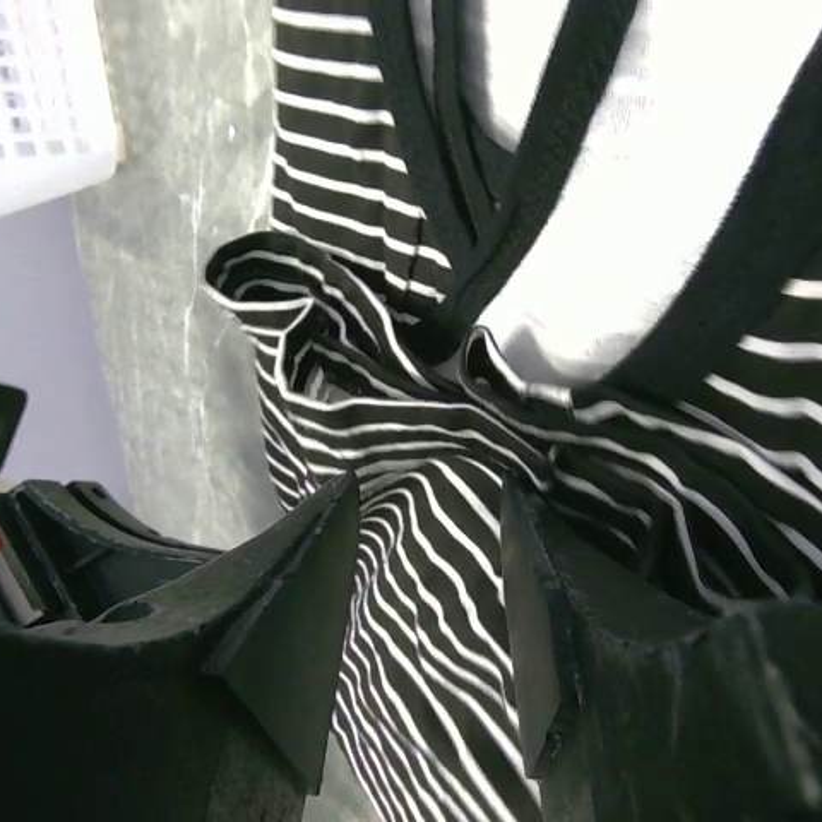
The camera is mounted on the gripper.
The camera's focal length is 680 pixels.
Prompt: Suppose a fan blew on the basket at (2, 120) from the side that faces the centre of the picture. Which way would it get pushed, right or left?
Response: Left

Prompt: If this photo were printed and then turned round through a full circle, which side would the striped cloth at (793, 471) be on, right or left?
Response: Right

